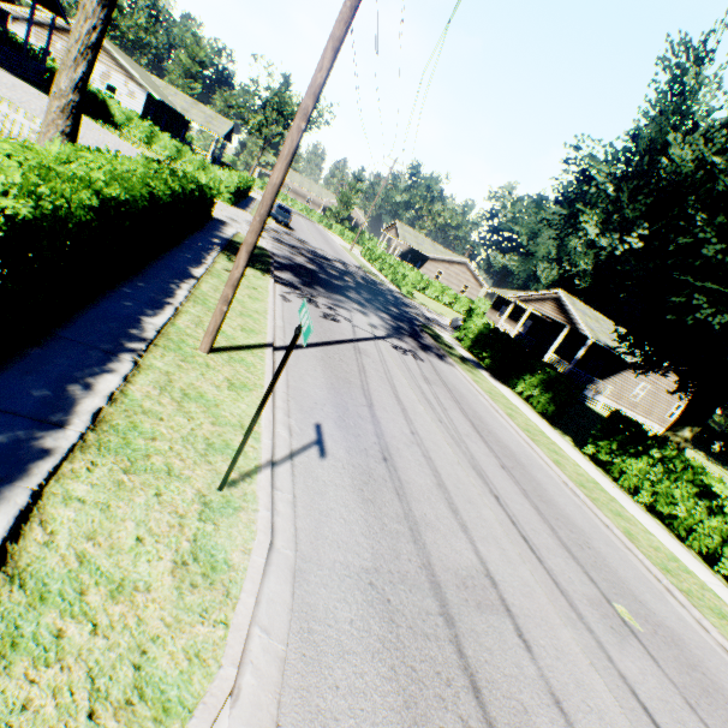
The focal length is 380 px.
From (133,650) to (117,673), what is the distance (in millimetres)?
155

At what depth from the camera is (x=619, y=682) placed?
16.4 feet

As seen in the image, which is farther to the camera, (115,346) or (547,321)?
(547,321)

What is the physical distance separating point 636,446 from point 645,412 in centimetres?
2409

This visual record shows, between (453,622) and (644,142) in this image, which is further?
(644,142)

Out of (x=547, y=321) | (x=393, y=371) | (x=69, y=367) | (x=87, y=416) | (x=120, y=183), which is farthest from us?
(x=547, y=321)

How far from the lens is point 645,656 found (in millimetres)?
5777

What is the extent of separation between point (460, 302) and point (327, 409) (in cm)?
4330

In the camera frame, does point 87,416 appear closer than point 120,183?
Yes

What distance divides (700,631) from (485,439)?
5.35 metres

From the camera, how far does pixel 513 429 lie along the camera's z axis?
13.2 m

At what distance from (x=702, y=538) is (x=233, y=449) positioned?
43.7 feet

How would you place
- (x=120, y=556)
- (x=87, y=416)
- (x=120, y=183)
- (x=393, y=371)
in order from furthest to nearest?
(x=393, y=371)
(x=120, y=183)
(x=87, y=416)
(x=120, y=556)

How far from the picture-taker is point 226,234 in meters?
17.5

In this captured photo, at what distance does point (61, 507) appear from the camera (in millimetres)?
3268

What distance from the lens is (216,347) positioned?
726 cm

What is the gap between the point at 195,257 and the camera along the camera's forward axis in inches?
465

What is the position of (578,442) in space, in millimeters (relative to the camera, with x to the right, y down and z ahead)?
(9098, 3317, 16539)

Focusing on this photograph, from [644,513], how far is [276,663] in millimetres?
12812

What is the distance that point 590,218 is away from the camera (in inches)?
479

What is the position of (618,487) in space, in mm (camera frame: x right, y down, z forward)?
(8422, 4067, 12966)

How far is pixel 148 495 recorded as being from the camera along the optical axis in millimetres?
3790

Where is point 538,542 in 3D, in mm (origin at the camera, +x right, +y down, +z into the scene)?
(3199, 3261, 7167)
